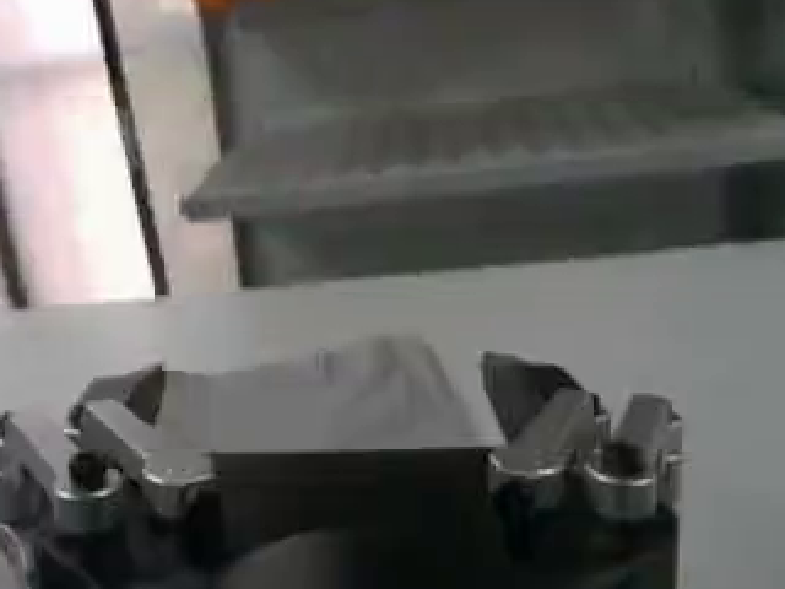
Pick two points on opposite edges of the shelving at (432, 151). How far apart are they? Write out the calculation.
Physical size ≈ 87.1 cm
Edges: (208, 175), (782, 115)
Size in the image = √((782 - 208)² + (175 - 115)²) = 577 px
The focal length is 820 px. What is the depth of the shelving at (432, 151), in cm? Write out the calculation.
Depth = focal length · physical size / size in the image = 820 · 87.1 / 577 = 123.8 cm
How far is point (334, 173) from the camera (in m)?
1.24
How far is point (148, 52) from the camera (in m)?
1.65
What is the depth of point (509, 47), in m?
1.47
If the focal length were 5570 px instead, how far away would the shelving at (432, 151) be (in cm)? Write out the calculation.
Depth = focal length · physical size / size in the image = 5570 · 87.1 / 577 = 840.8 cm
